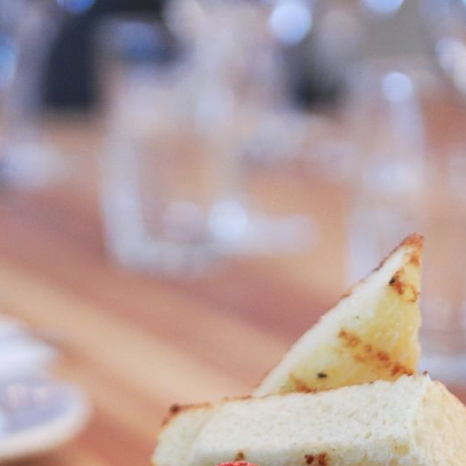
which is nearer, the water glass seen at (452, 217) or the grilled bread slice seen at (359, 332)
The grilled bread slice
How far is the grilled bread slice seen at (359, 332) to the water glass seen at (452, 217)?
37.4 cm
